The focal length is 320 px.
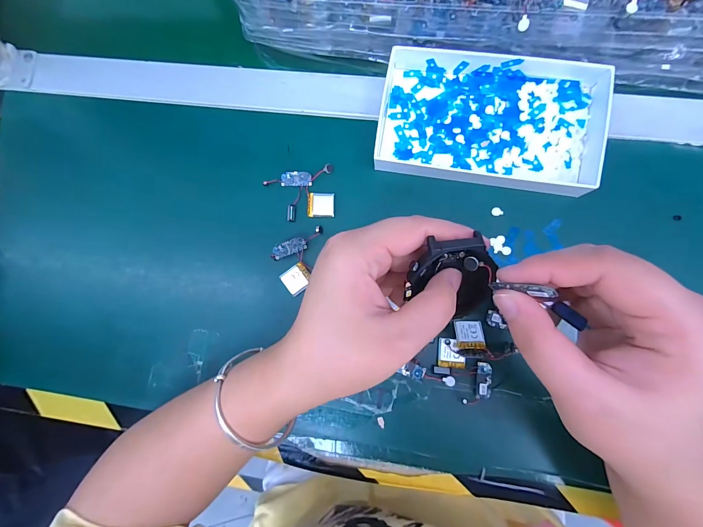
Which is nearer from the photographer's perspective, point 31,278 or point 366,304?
point 366,304

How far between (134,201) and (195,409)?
22.8 centimetres

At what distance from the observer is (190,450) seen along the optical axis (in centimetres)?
20.6

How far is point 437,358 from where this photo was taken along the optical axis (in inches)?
10.44

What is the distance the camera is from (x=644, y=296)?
0.123m

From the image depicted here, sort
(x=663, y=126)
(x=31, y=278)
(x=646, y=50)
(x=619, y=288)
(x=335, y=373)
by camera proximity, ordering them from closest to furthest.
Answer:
(x=619, y=288) < (x=335, y=373) < (x=646, y=50) < (x=663, y=126) < (x=31, y=278)

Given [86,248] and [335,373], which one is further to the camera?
[86,248]

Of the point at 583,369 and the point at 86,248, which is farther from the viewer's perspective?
the point at 86,248

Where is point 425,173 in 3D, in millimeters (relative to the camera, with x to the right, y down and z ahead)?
(65, -79, 286)

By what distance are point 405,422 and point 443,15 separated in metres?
0.328

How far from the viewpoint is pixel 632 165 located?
0.272 meters

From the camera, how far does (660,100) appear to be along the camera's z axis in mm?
287

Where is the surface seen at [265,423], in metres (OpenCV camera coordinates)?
(-0.048, 0.090, 0.183)

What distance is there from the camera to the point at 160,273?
0.301 metres

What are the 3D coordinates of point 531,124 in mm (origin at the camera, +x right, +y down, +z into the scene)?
(153, -118, 276)

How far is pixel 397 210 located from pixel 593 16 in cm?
20.1

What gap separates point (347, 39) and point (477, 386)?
313 millimetres

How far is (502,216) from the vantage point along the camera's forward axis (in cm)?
27.7

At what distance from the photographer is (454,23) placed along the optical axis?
0.261 meters

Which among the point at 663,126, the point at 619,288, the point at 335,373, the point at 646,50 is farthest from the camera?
the point at 663,126

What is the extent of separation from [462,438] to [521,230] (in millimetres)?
177

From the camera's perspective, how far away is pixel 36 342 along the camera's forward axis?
308 millimetres
